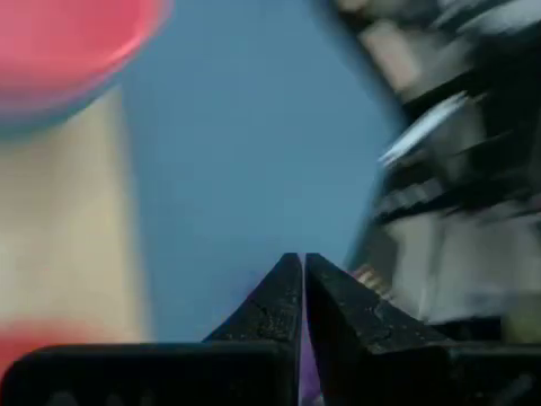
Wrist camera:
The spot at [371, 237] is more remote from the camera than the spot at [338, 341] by 41.4 cm.
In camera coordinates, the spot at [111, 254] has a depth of 21.8 cm.
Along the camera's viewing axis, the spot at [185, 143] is 31.9 cm out.
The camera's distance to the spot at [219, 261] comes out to 31.3 cm.
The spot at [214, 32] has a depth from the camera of 37.9 cm.
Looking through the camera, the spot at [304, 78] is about 47.2 cm away.
